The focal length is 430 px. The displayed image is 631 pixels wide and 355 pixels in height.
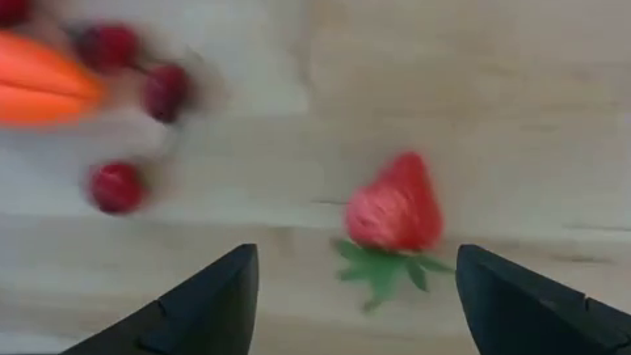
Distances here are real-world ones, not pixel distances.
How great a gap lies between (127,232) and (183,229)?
3.2 centimetres

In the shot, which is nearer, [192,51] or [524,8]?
[524,8]

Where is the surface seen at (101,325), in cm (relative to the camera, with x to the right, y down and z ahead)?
(-12.0, 8.3, 23.8)

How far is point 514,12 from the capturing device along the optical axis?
0.430 ft

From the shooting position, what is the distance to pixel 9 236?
241mm

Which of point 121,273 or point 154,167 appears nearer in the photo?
point 154,167

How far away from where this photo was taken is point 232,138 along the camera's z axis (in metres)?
0.18

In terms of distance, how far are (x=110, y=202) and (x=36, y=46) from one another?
6.7 cm

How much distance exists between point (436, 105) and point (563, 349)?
0.319ft

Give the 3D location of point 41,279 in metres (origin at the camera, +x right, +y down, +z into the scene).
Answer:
(-0.156, 0.058, 0.243)

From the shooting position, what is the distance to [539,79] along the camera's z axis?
0.442ft

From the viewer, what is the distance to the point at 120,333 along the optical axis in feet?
0.21

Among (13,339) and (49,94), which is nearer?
(49,94)

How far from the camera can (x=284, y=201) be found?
177 millimetres

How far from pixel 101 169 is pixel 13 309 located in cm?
14.7

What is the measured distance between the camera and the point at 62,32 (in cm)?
18.5

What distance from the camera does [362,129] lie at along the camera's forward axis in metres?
0.16

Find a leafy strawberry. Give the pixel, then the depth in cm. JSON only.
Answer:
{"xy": [395, 207], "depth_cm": 13.7}
